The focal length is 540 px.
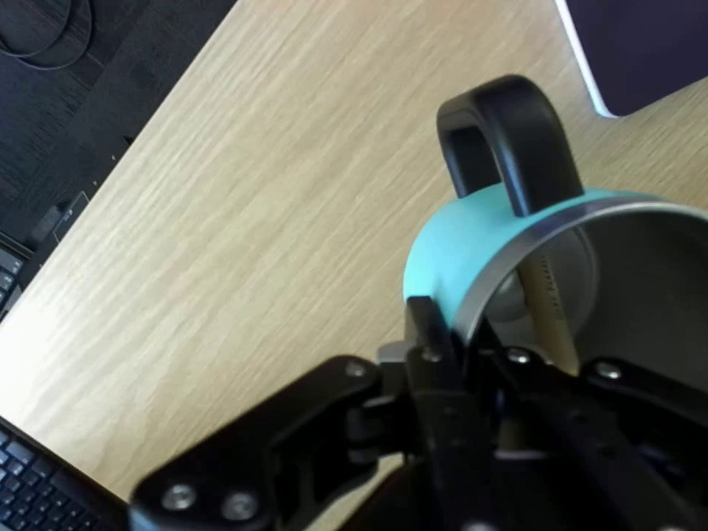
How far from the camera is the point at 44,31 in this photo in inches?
41.20

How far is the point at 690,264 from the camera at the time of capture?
17.4 cm

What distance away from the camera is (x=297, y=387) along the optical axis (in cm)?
11.4

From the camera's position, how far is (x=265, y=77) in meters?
0.289

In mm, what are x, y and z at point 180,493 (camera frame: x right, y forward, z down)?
(-27, 84, 36)

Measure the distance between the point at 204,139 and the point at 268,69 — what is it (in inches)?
2.01

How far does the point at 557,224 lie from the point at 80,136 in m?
1.165

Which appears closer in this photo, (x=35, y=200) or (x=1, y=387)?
(x=1, y=387)

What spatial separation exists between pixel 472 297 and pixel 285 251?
18.5 cm

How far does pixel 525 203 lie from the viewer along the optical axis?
0.148 m

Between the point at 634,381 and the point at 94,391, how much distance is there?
31.8 cm

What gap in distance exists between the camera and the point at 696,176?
1.008 ft

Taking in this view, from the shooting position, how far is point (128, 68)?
106.0cm

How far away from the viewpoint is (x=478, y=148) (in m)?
0.189

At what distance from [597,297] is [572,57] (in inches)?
5.76

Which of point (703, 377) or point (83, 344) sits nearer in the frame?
point (703, 377)

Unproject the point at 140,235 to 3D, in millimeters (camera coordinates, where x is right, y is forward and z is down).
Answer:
(-122, 309, -17)

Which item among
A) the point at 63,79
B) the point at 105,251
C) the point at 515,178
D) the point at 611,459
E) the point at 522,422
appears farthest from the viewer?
the point at 63,79

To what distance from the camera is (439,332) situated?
14.3cm

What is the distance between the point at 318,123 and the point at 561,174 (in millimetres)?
174

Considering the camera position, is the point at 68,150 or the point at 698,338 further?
the point at 68,150

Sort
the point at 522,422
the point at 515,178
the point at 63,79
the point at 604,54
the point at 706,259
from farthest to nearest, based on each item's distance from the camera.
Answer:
the point at 63,79 → the point at 604,54 → the point at 706,259 → the point at 515,178 → the point at 522,422

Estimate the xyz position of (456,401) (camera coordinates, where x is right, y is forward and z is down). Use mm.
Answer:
(19, 103, 26)
